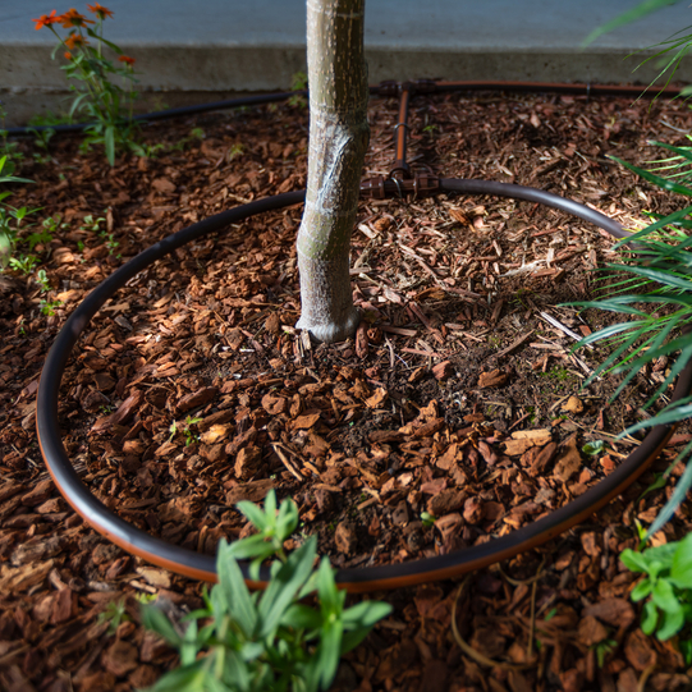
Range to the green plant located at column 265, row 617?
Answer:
Approx. 19.5 in.
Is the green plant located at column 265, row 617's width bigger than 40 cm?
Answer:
No.
